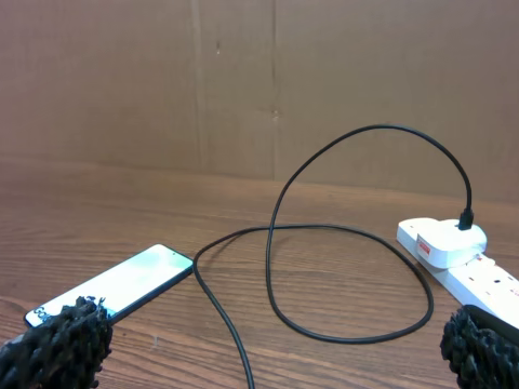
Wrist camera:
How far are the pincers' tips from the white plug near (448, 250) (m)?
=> About 0.32 m from the white plug near (448, 250).
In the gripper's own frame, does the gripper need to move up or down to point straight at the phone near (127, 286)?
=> Shift down.
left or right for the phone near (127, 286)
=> left
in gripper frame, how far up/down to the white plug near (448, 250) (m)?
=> Move 0.13 m down.
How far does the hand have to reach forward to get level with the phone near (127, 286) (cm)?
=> Approximately 22 cm.
